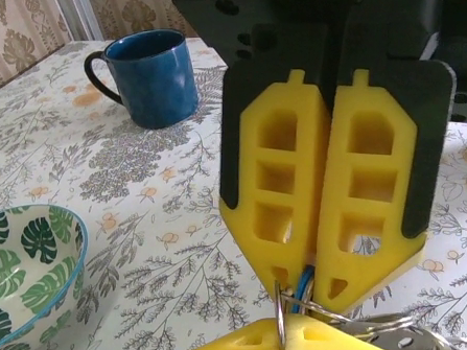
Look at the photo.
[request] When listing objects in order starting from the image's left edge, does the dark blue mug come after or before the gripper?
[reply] before
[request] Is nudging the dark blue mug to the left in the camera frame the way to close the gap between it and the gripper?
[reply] no
